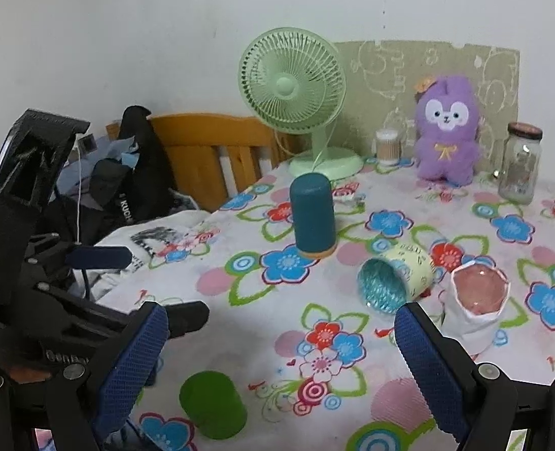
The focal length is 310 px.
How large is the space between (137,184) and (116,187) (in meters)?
0.073

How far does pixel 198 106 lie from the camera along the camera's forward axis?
3.126 ft

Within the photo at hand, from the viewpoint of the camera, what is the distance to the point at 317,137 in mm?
672

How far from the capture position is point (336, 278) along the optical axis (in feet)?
1.294

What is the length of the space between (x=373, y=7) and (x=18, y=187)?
71.2cm

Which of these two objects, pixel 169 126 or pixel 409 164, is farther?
pixel 169 126

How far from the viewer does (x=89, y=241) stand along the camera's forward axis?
2.919 feet

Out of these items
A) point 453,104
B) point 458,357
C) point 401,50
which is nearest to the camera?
point 458,357

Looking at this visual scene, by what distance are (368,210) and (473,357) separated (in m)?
0.321

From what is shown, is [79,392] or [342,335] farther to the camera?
[342,335]

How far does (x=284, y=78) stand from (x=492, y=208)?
44.3cm

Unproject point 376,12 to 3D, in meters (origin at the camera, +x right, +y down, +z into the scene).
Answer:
(0.214, -0.463, 0.540)

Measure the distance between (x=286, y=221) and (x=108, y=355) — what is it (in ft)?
1.520

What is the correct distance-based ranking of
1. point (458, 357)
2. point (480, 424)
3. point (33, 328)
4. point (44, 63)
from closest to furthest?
point (480, 424) → point (458, 357) → point (33, 328) → point (44, 63)

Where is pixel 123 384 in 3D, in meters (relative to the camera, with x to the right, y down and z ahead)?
(-0.045, 0.046, 0.075)

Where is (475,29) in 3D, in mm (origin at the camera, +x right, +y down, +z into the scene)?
(401, -398, 446)

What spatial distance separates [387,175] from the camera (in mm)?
628

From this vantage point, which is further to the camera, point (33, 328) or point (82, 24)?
point (82, 24)

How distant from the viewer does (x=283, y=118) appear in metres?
0.577

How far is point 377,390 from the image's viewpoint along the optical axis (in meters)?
0.249

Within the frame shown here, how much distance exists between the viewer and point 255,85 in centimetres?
56.1

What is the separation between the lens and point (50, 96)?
3.360 feet

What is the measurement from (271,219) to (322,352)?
28.9 centimetres
